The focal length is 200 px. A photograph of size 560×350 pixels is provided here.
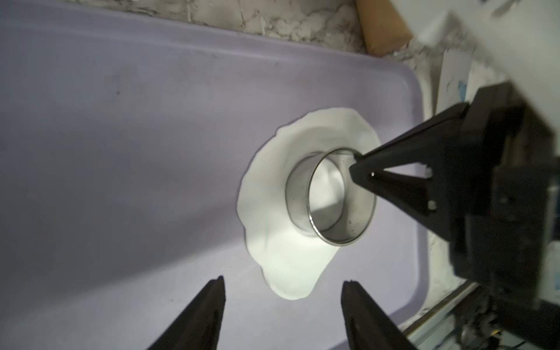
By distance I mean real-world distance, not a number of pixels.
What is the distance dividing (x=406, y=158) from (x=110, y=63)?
0.598 ft

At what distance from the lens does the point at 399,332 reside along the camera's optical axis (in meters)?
0.064

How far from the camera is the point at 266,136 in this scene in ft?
0.525

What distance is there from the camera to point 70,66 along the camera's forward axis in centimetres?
11.2

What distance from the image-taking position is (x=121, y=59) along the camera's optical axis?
0.396 feet

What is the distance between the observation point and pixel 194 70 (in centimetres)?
13.8

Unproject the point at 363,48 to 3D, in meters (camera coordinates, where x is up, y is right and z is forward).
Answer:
(0.126, 0.083, 0.203)

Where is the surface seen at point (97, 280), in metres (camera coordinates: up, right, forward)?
(-0.058, -0.113, 0.119)

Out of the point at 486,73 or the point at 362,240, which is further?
the point at 486,73

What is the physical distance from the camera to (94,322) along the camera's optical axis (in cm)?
11.9

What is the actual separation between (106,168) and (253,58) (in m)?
0.123

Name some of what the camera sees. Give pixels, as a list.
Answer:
- ring (297, 194)

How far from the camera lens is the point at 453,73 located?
0.852 feet

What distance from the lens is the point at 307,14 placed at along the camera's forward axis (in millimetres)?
175

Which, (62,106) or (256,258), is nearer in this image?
(62,106)

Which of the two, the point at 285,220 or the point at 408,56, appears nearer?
the point at 285,220

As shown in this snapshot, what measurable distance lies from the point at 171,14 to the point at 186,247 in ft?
0.494

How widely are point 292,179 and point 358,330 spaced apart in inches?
4.23
